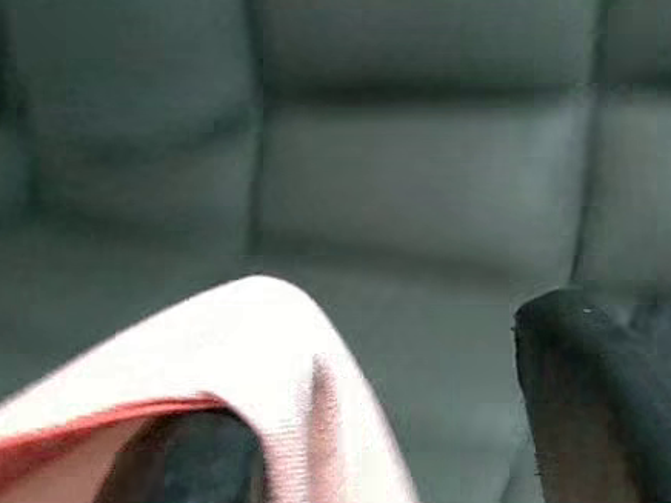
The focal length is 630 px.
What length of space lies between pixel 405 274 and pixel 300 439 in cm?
77.2

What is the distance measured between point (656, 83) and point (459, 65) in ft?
0.82

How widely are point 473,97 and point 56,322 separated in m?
0.65

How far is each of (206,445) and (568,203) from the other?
798 millimetres

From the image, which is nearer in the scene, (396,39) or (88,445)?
(88,445)

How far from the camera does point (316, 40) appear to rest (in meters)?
0.88

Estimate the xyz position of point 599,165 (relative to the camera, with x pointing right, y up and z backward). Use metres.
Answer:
(0.338, 0.111, -0.784)

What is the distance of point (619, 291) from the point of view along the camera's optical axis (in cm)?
76.3

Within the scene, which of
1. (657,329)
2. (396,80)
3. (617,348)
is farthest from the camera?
(396,80)

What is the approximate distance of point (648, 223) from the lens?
74.9cm

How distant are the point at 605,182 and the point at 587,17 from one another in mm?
209

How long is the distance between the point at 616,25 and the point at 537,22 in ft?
0.33

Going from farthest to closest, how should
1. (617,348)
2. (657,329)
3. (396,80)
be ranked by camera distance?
(396,80) > (657,329) > (617,348)

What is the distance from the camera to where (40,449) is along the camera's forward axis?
75 millimetres

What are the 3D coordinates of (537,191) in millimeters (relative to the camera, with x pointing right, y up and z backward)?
(263, 78, -798)

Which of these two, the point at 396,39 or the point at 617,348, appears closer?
the point at 617,348

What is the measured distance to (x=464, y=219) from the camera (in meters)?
0.81

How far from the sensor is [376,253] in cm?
86.6

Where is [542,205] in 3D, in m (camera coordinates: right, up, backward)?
(0.269, 0.060, -0.796)

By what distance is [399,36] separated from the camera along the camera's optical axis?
82.7cm

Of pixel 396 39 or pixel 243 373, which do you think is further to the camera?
pixel 396 39

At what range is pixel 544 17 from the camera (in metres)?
0.78

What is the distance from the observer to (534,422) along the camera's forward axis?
0.305 ft
